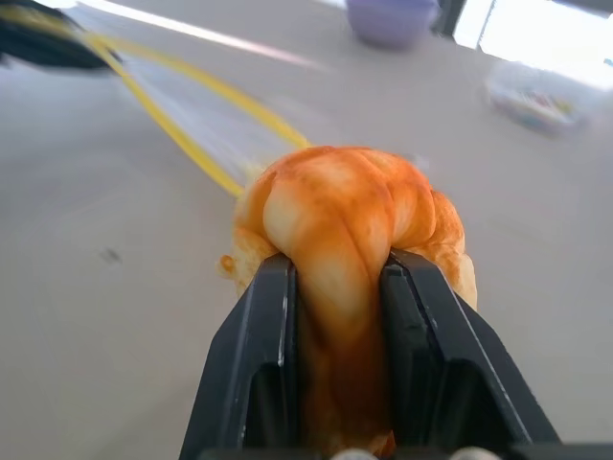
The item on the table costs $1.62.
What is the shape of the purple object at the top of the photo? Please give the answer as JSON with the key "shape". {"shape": "round bowl"}
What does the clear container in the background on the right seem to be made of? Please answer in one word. Plastic
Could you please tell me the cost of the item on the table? It costs $1.62
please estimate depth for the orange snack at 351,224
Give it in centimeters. 7.2 cm
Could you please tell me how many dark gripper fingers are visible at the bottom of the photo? Two gripper fingers
